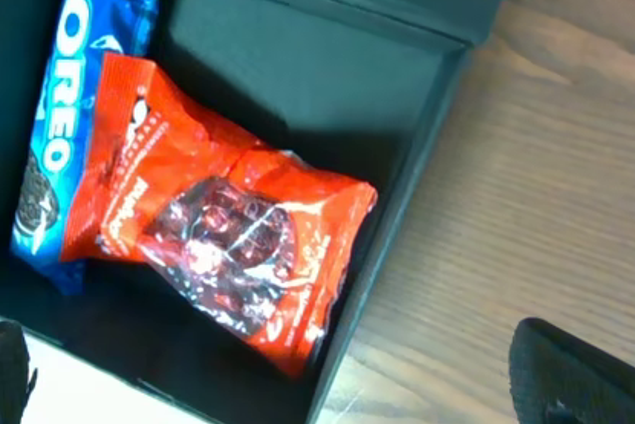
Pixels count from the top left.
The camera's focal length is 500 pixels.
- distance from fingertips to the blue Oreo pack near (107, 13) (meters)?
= 0.191
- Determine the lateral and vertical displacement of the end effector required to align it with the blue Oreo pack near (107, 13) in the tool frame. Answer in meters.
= left 0.073, then up 0.044
